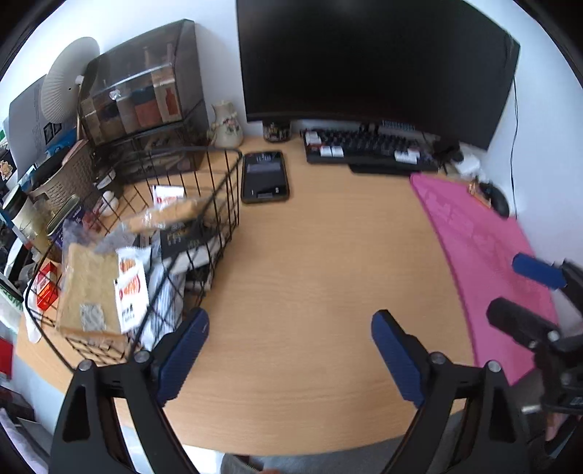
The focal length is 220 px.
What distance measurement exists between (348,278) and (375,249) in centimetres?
6.4

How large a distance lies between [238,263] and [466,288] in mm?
331

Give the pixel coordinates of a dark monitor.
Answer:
(371, 62)

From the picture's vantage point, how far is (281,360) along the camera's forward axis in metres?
0.213

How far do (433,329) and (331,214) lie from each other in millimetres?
221

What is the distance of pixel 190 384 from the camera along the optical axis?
19.3 centimetres

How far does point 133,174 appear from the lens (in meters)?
0.387

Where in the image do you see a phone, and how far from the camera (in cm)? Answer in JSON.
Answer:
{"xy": [265, 177], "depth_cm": 37.7}

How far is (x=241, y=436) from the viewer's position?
0.162 meters

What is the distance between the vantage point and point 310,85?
281 mm

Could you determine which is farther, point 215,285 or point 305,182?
point 305,182

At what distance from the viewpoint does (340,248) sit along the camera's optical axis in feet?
0.977

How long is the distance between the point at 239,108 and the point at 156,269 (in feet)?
1.351

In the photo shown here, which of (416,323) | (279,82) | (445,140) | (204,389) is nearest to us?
(204,389)

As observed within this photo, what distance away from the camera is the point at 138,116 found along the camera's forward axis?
11.41 inches

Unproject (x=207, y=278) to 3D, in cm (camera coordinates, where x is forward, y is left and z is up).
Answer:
(24.9, 9.4, -3.5)

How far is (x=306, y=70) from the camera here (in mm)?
260

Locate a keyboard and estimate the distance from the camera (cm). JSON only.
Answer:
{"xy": [368, 153], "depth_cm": 41.0}

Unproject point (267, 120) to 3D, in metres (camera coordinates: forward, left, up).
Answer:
(0.331, 0.035, 0.214)

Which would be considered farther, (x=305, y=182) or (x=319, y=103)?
(x=305, y=182)
